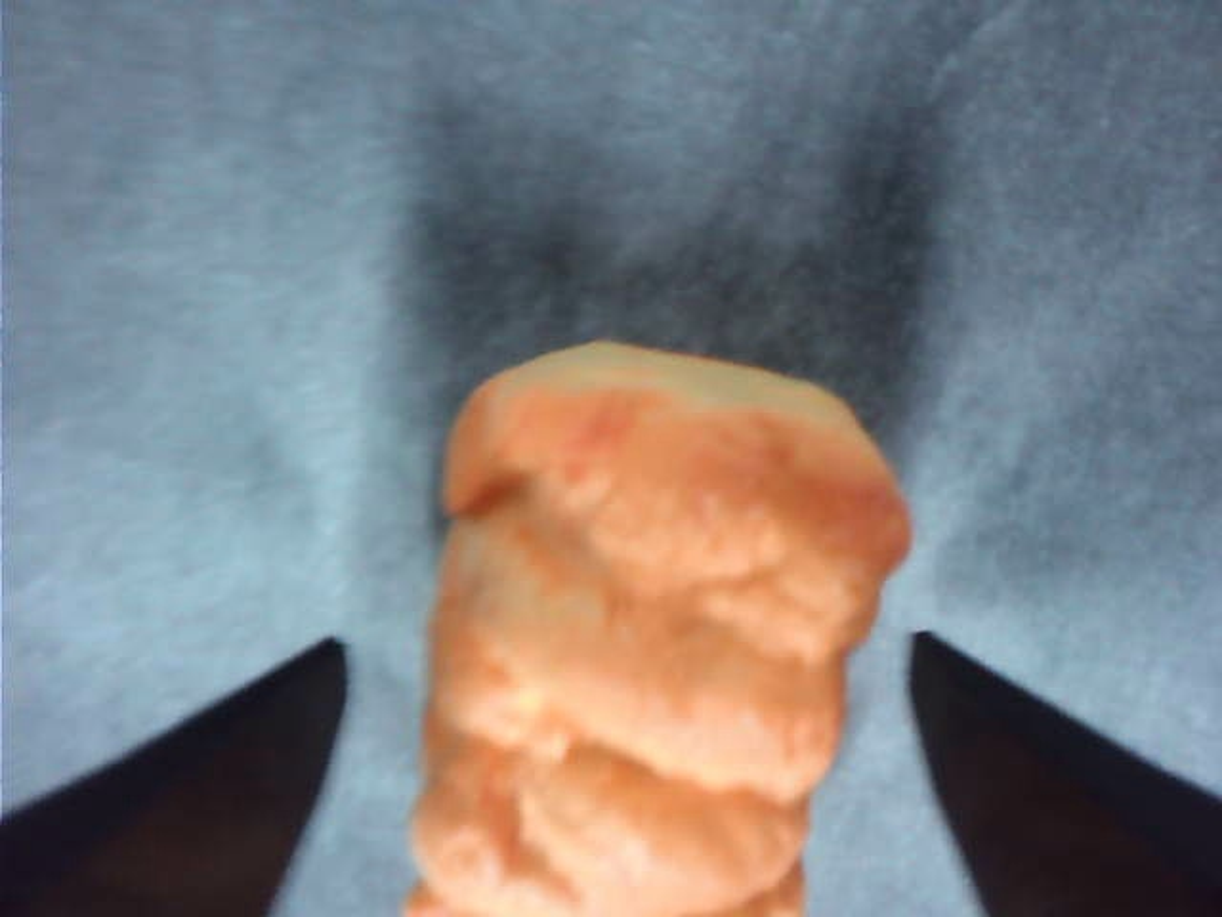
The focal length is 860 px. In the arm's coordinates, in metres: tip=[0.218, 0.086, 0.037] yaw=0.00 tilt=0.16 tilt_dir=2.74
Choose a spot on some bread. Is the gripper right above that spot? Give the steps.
Bread: pixel (659, 650)
Where the gripper would land: (633, 662)
Error right in the image ≈ 0.007 m
Error up in the image ≈ 0.019 m
Image right, in the arm's axes = (cos(yaw), sin(yaw)) = (cos(0.00), sin(0.00)) = (1.000, 0.000)
Image up, in the arm's axes = (-sin(yaw), cos(yaw)) = (0.000, 1.000)
Move = error right × image right + error up × image up = 0.007 × (1.000, 0.000) + 0.019 × (0.000, 1.000) = (0.007, 0.019) m
Target = tip + move = (0.218, 0.086) + (0.007, 0.019) = (0.225, 0.105) m
Length of the move = √(0.007² + 0.019²) = 0.02025 m
Lined up (within 0.02 m)? 0.02025 ≥ 0.02, so no
